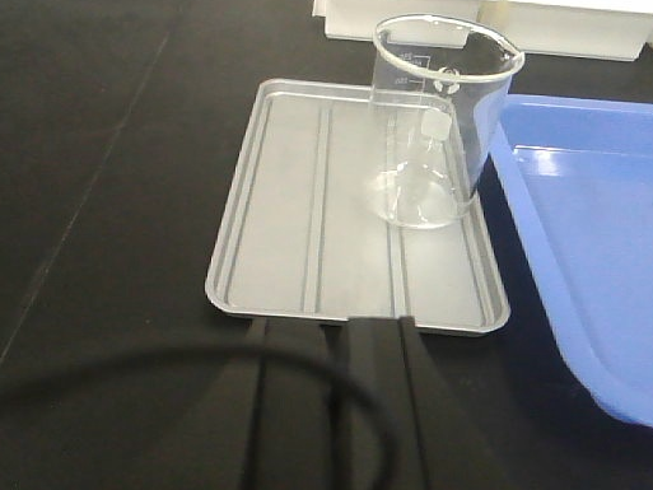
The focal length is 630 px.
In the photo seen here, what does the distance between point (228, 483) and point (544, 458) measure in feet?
0.71

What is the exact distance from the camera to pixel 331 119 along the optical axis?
441 millimetres

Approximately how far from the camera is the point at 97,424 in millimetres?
248

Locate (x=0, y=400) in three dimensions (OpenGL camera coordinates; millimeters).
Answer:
(-127, -60, -252)

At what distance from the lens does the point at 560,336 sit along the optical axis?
262 millimetres

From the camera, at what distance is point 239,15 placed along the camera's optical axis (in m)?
0.58

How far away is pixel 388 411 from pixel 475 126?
244mm

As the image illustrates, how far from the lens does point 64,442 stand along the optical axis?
24.1 cm

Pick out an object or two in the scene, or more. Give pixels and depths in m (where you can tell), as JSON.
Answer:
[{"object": "clear glass beaker", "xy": [434, 121]}, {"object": "grey tray", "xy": [283, 222], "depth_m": 0.347}]

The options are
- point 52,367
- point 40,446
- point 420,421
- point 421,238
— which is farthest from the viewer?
point 421,238

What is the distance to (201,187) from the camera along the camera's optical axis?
36.7 centimetres

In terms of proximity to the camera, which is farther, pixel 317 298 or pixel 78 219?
pixel 78 219

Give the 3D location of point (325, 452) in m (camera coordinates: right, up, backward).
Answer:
(0.000, -0.026, -0.081)

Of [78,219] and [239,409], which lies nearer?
[239,409]

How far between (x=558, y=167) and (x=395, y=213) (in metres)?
0.14

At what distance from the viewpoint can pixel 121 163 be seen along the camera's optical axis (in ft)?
1.24

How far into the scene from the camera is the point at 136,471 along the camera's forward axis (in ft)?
0.23

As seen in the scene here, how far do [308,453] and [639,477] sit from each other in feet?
0.72
